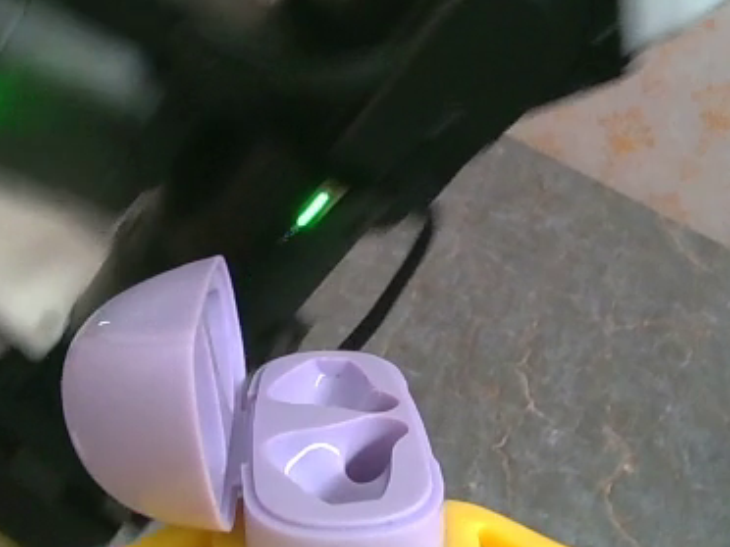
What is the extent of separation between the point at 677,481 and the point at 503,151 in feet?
1.266

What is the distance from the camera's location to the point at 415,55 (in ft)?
0.518

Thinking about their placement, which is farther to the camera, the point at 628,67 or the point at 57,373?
the point at 57,373

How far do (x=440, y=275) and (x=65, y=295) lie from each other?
37.3 centimetres

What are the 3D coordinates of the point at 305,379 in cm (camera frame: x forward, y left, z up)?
(9.4, 0.7, -1.3)

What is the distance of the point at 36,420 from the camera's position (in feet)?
0.719

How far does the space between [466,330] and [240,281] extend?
1.139ft

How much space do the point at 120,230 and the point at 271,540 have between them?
0.563ft

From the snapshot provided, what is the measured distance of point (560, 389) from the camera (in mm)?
509

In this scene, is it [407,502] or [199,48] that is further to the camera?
[199,48]

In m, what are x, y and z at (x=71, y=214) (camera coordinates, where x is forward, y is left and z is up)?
(0.187, 0.072, 0.015)

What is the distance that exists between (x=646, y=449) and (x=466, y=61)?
15.32 inches

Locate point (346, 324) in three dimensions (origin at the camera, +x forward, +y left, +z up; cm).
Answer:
(51.1, 1.3, -3.3)

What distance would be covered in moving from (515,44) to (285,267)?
0.268 ft

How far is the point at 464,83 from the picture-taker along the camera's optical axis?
16.3 centimetres

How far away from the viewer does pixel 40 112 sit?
0.166 meters

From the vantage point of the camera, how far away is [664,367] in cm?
55.2

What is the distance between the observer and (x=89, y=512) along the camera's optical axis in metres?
0.235

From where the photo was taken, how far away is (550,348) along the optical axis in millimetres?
540

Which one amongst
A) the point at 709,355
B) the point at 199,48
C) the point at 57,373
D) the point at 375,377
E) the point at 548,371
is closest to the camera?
the point at 375,377

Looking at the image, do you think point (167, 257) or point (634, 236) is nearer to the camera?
point (167, 257)

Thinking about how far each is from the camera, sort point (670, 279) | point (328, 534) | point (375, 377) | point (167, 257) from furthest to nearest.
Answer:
1. point (670, 279)
2. point (167, 257)
3. point (375, 377)
4. point (328, 534)

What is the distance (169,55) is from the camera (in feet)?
0.561
